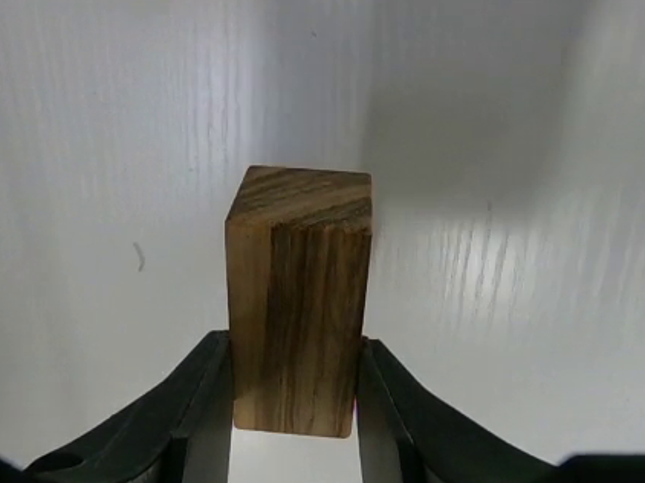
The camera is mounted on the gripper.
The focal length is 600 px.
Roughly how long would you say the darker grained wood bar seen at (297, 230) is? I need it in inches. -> 2.5
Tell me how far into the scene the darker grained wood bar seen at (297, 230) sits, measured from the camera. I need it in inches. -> 4.7
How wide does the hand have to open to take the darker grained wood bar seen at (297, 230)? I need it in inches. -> 1.1
